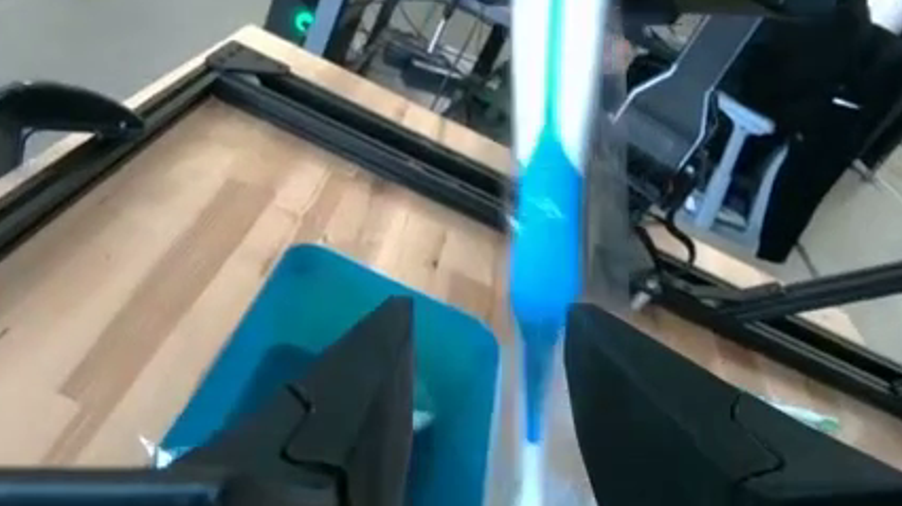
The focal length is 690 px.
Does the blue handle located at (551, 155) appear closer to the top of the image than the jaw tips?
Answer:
yes
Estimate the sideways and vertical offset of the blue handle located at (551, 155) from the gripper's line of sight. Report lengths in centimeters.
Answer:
0.9 to the right, then 2.8 up
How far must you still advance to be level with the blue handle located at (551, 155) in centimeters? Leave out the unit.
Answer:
0.9
